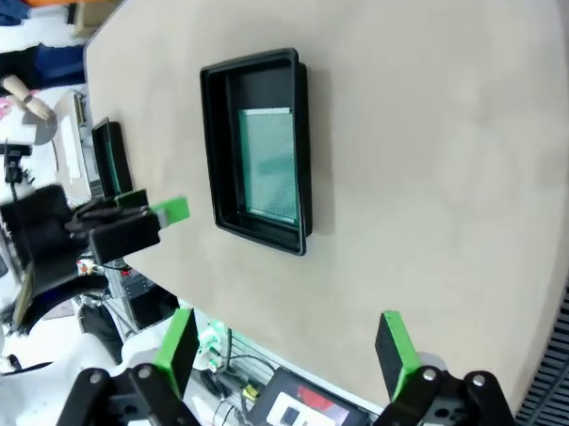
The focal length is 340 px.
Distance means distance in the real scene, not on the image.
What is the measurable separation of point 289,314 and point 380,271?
0.155 metres

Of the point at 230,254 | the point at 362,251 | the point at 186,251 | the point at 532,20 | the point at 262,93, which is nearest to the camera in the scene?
the point at 532,20

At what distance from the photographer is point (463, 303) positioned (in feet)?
0.790

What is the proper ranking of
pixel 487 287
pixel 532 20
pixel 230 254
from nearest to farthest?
pixel 532 20, pixel 487 287, pixel 230 254

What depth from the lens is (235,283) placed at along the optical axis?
472 mm

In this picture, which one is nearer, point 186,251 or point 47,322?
point 186,251

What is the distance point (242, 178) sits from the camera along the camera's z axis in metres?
0.389

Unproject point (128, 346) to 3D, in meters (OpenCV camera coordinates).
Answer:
(-0.410, 0.349, 0.772)

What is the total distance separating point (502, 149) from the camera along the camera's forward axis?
19.3cm

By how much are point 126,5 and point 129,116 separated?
0.712ft

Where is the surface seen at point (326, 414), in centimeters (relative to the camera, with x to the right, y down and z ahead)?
(8.4, 40.0, 58.5)

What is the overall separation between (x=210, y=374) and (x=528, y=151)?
1.065 m

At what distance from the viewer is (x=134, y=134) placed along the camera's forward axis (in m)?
0.578

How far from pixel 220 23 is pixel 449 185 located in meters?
0.300

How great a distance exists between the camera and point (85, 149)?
147.0cm

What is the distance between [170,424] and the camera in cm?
6.9

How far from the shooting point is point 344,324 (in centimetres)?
34.2

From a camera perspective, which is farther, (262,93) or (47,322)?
(47,322)

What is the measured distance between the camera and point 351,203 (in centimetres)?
29.5

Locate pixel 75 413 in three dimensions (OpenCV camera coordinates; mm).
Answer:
(-58, 55, 68)

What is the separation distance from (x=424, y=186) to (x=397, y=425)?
0.204 metres

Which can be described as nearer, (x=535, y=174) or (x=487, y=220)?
(x=535, y=174)

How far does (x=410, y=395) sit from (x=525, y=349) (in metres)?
0.210
